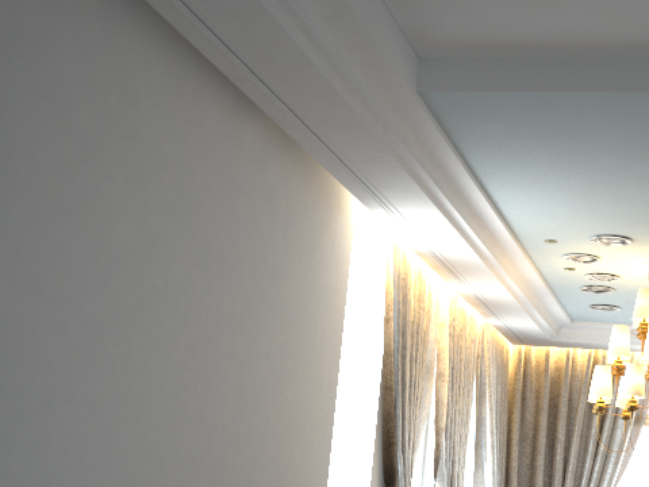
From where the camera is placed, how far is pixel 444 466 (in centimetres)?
1456

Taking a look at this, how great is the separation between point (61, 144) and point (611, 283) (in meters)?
9.23

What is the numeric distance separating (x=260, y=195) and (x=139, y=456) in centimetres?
250

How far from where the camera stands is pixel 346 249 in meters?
11.2

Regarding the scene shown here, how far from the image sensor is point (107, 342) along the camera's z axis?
708cm

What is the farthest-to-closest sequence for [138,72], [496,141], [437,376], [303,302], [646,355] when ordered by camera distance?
[437,376] > [646,355] > [303,302] > [496,141] > [138,72]

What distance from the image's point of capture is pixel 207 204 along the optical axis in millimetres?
8334

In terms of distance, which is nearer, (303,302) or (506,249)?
(303,302)

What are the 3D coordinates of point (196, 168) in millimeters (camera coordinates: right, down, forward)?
(-840, -490, 8161)

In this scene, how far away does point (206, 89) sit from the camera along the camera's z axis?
8276 mm

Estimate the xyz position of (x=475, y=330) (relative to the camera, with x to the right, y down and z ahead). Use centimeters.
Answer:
(205, 118, 1616)

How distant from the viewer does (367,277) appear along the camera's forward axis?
500 inches

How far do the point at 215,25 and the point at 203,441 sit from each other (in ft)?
9.44

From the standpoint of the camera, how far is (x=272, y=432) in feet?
31.4

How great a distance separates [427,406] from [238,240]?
550 cm

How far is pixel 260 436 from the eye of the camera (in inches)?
367

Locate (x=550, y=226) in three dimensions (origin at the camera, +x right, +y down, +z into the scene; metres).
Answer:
(2.28, -0.17, 11.99)

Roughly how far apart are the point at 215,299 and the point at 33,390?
228 centimetres

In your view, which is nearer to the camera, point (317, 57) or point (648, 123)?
point (317, 57)

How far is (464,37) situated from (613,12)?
3.59ft

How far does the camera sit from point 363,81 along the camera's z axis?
26.9 ft

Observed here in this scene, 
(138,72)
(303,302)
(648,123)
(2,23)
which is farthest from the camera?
(303,302)
